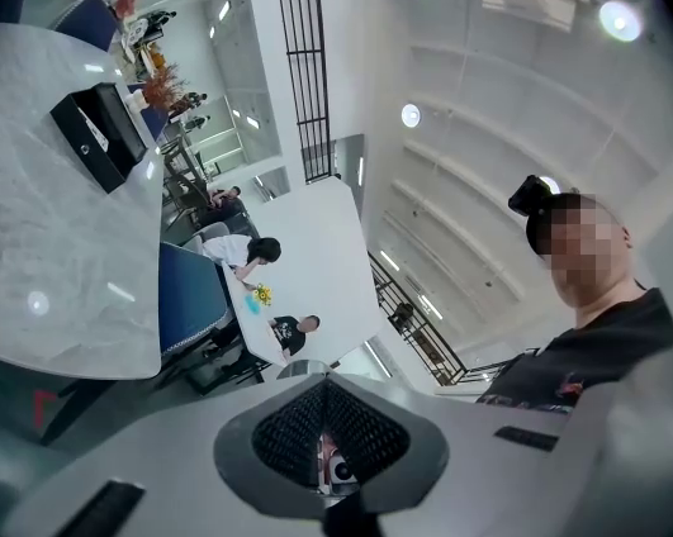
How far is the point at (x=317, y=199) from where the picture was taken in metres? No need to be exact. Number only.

4.1

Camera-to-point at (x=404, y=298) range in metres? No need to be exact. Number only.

5.1

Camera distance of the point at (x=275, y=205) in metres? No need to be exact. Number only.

4.0

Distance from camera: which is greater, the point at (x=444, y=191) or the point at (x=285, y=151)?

point at (x=444, y=191)

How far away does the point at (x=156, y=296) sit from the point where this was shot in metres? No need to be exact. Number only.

0.3

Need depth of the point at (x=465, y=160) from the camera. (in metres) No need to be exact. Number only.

3.9

